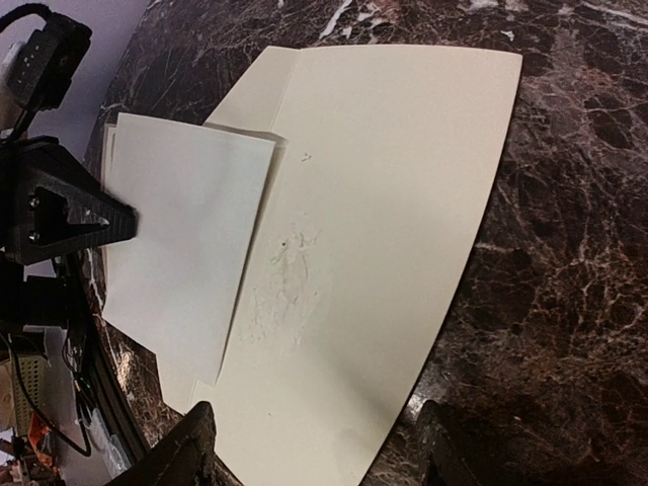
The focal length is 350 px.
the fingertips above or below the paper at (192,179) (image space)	below
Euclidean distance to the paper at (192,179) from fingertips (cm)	12.9
